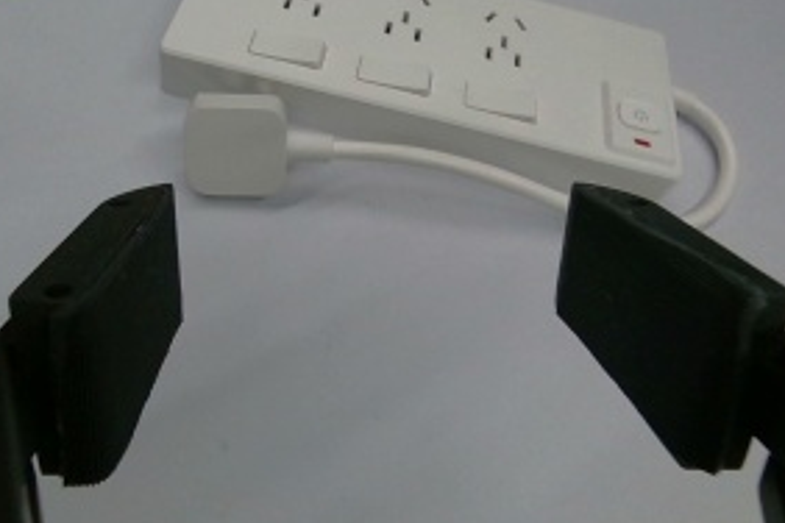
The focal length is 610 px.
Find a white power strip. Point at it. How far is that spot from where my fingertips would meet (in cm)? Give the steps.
Where the fingertips would meet: at (383, 260), depth ≈ 11.4 cm
White power strip: at (416, 59), depth ≈ 25.0 cm
Forward = object depth - fingertip depth = 25.0 - 11.4 = 13.6 cm
Right of the fingertips ≈ 2.5 cm
Down from the fingertips ≈ -7.4 cm
Distance = sqrt(forward^2 + right^2 + down^2) = sqrt(13.6^2 + 2.5^2 + (-7.4)^2) = 15.7 cm
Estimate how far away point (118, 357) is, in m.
0.079
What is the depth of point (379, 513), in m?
0.186
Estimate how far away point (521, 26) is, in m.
0.269
